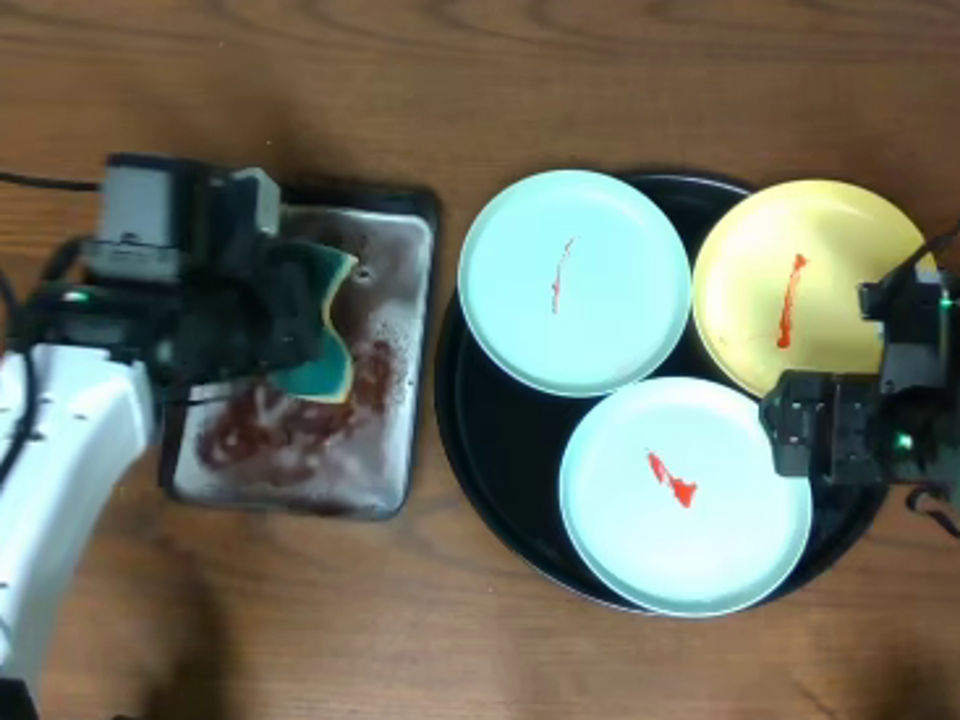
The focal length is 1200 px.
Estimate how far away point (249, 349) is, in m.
0.723
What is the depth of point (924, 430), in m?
0.675
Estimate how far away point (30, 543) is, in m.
0.477
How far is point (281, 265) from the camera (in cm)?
73.6
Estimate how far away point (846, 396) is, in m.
0.713
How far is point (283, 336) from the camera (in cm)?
73.9
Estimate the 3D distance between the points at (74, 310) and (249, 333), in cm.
14.8
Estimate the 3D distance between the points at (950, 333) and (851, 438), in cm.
10.5
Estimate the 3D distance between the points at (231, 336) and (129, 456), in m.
0.149
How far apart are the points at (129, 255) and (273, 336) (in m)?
0.130
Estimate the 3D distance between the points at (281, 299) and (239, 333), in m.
0.042
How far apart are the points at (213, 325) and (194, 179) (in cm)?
8.6
